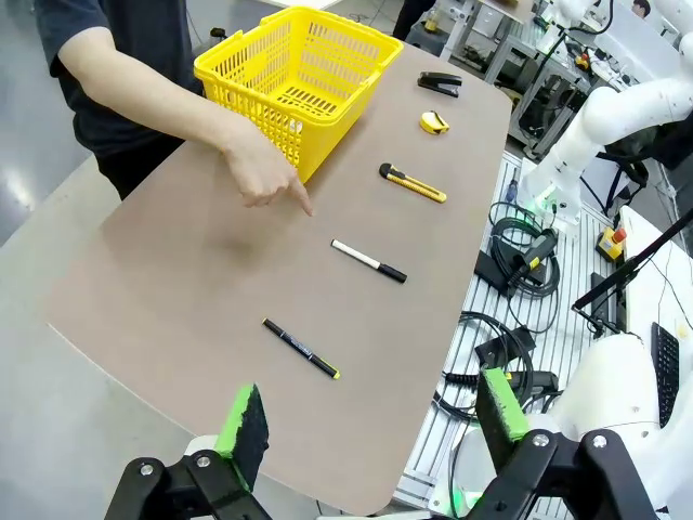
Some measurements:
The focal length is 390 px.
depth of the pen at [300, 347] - 54.0 cm.
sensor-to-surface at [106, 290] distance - 51.7 cm.
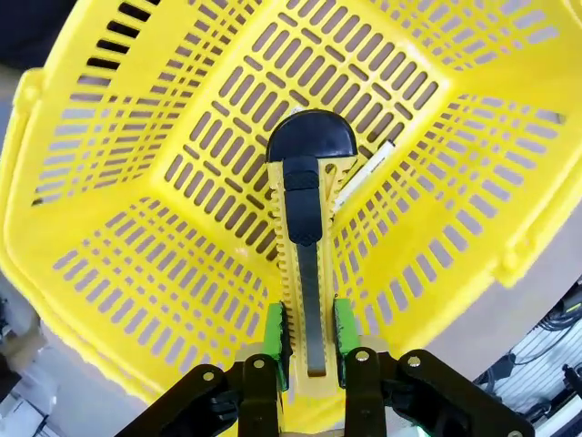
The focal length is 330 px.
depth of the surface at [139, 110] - 23.1 cm.
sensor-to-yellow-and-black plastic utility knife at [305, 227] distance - 12.5 cm.
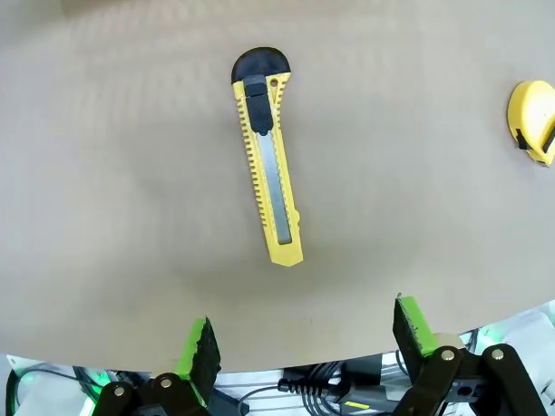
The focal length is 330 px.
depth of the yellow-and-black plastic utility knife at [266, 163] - 20.9 cm.
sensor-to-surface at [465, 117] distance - 21.1 cm.
